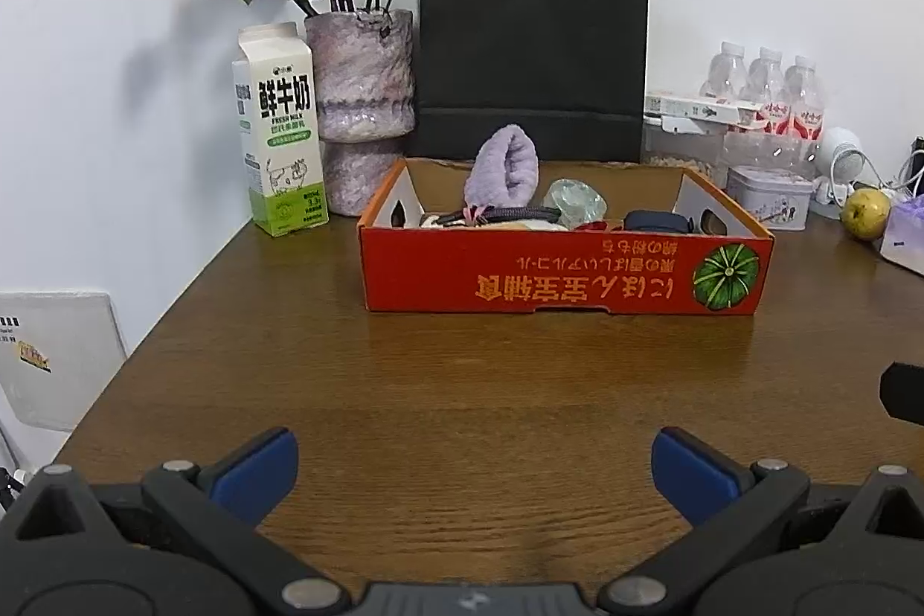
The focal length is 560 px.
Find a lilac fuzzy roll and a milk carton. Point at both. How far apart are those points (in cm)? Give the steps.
Lilac fuzzy roll: pixel (505, 173), depth: about 53.7 cm
Milk carton: pixel (274, 82), depth: about 52.0 cm
Gap across the image: about 25.9 cm
Depth gap = 53.7 - 52.0 = 1.7 cm
Straight-line distance = sqrt(gap across the image^2 + depth gap^2) = sqrt(25.9^2 + 1.7^2) = 26.0 cm
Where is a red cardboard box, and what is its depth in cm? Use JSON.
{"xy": [414, 271], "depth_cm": 41.2}
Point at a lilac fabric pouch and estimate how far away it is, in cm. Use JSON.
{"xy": [922, 237], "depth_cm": 49.4}
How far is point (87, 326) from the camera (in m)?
0.82
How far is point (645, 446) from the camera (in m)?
0.29
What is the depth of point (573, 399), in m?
0.34
